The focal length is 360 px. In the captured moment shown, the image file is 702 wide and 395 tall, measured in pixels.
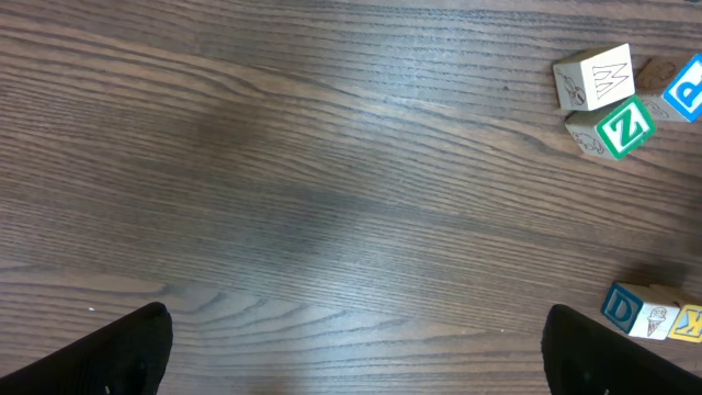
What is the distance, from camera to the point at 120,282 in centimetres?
25.8

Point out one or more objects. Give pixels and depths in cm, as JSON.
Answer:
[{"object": "blue-letter cube", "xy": [625, 307], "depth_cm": 26.9}]

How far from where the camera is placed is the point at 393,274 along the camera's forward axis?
270 millimetres

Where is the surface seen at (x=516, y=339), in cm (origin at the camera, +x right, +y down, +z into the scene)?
(13.7, 11.7, 29.5)

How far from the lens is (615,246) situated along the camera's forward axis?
275 millimetres

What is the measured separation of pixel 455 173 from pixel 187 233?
0.194 meters

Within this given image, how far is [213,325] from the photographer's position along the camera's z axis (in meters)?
0.273

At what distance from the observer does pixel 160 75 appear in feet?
0.720

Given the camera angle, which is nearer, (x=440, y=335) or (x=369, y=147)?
(x=369, y=147)

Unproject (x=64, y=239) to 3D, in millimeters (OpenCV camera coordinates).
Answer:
(-201, 29, 246)

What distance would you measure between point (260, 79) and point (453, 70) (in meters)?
0.124

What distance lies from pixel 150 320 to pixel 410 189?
0.194m

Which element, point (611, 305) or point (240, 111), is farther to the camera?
point (611, 305)

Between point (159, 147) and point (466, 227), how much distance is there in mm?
220

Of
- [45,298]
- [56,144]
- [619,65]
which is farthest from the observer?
[45,298]

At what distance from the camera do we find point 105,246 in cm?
24.9

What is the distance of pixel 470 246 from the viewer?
0.267 meters

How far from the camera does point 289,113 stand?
23.1 centimetres
